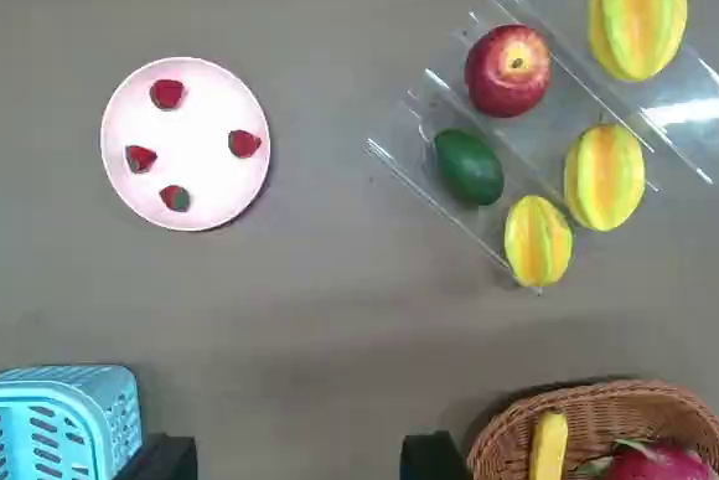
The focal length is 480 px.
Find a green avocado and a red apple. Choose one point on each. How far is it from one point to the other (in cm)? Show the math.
Green avocado: pixel (471, 169), depth ≈ 51.5 cm
Red apple: pixel (507, 68), depth ≈ 42.9 cm
Difference across the image ≈ 7.0 cm
Depth difference = 51.5 - 42.9 = 8.6 cm
Distance = √(difference across the image² + depth difference²) = √(7.0² + 8.6²) = 11.1 cm
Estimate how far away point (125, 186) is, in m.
0.577
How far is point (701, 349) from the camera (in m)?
0.644
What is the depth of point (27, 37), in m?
0.557
